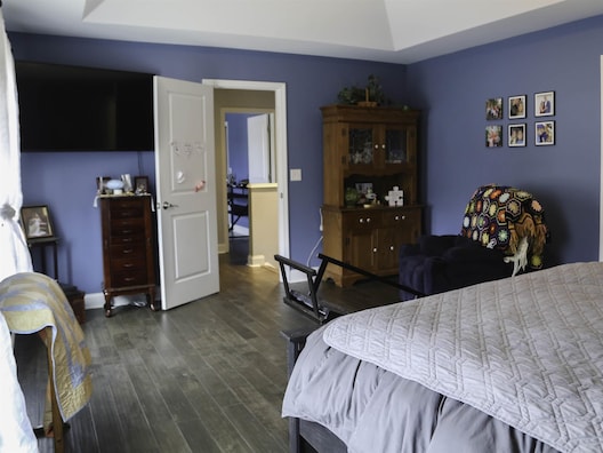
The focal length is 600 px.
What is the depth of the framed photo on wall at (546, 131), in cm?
527.7
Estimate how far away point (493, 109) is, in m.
5.754
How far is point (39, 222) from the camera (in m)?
4.953
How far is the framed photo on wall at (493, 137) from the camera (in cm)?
578.5
